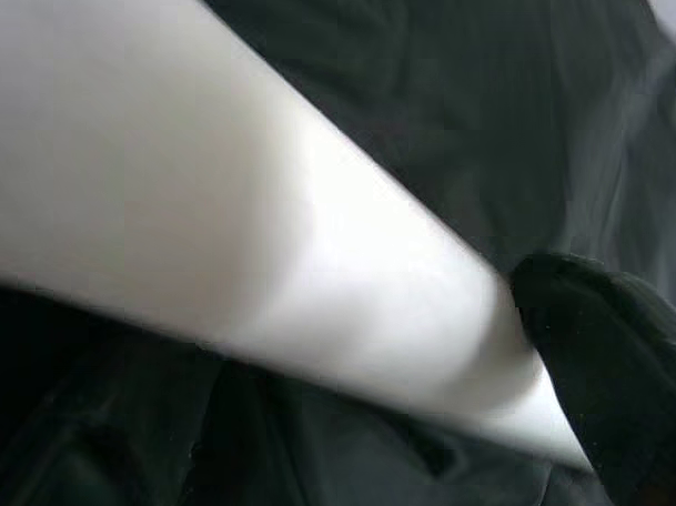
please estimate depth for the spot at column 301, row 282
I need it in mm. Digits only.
60
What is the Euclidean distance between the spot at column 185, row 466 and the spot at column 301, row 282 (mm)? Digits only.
36
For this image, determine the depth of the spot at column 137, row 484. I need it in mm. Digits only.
61
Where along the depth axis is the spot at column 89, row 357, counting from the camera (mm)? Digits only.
64
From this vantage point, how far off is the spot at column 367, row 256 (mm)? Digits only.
65
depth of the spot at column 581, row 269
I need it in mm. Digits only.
76
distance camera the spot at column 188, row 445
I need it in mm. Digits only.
69
